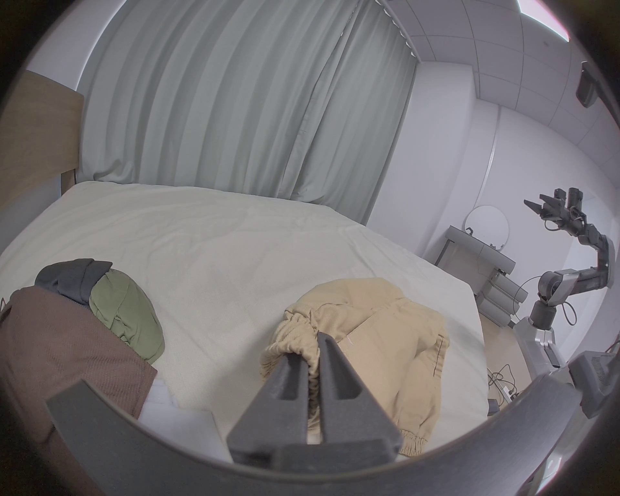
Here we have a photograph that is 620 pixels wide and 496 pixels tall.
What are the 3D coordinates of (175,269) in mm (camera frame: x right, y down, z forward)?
(-257, 41, 267)

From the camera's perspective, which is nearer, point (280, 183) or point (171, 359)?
point (171, 359)

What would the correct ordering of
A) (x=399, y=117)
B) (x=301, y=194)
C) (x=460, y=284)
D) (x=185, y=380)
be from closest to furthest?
(x=185, y=380) < (x=460, y=284) < (x=301, y=194) < (x=399, y=117)

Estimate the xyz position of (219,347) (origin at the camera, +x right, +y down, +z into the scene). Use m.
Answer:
(-0.117, 0.129, 0.182)

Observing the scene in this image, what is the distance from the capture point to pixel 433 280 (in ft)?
2.162

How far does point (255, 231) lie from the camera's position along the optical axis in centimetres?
54.8

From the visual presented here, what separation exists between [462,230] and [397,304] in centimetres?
238.8

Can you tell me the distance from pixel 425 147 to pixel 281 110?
182.9cm

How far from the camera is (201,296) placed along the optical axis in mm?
242

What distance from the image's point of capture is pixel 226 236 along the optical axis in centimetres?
44.7

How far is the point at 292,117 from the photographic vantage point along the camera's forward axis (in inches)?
40.85

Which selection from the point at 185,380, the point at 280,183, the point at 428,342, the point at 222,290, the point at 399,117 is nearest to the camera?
the point at 185,380

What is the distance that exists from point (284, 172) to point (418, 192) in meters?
1.708

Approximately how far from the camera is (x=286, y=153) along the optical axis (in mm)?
1166

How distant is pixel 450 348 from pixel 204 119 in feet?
4.695

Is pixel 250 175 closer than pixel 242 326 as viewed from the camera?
No

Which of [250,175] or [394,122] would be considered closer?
[250,175]

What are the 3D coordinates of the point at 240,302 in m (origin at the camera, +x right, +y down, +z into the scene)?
(-0.118, 0.091, 0.263)

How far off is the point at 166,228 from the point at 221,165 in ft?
2.467

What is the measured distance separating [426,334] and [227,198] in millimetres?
979

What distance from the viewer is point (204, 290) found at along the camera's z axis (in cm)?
25.6

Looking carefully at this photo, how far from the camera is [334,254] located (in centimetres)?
57.9

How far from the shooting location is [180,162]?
0.752 meters
